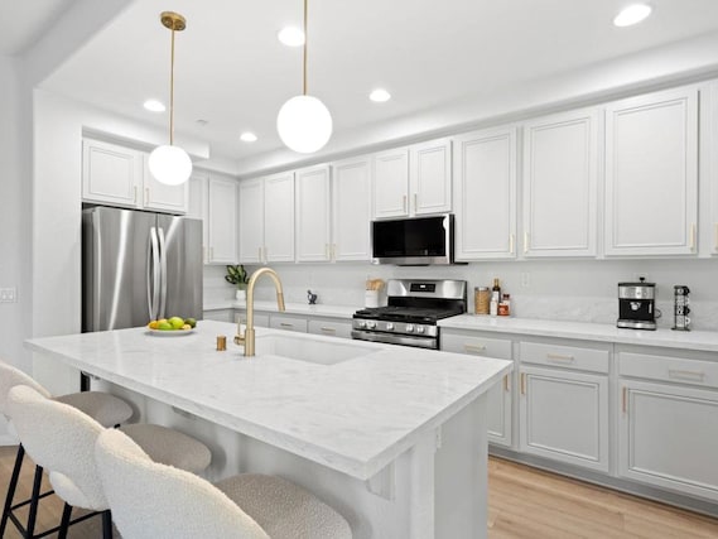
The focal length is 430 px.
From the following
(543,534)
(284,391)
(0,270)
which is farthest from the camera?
(0,270)

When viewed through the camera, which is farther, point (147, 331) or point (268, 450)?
point (147, 331)

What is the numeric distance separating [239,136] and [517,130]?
251 centimetres

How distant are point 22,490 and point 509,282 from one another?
345 cm

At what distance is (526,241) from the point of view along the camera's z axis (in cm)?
304

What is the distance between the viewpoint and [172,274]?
11.7ft

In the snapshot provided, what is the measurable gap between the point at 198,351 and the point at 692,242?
271cm

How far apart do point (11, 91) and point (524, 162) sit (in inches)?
148

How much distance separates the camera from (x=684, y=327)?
2607 mm

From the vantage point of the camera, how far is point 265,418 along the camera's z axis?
3.46 ft

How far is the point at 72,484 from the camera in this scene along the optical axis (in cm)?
130

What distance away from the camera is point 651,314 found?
262cm

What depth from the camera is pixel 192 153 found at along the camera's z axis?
164 inches

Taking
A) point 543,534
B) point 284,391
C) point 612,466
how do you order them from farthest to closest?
point 612,466 > point 543,534 > point 284,391

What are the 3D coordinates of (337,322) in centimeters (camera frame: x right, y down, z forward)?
(-19, 46, 375)

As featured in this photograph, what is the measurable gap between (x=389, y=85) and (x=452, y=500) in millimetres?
2591

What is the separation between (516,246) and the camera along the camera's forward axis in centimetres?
310

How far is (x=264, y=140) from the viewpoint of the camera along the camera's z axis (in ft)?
13.9

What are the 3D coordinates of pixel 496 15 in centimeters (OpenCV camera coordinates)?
(69, -127, 216)

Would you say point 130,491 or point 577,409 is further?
point 577,409

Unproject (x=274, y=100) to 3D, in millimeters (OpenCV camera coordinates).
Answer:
(-642, -1282, 3247)

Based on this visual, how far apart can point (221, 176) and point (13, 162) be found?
2001mm

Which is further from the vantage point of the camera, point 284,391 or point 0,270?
point 0,270
